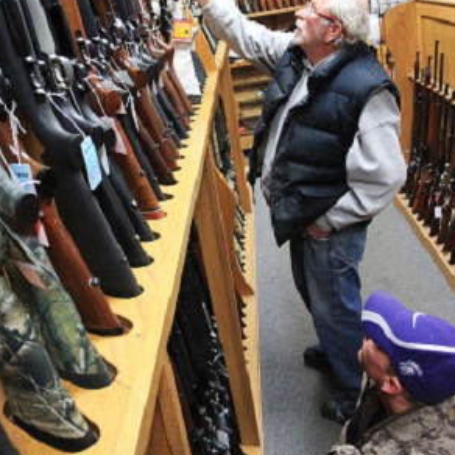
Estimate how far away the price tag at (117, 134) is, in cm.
94.2
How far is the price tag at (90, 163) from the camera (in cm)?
76.1
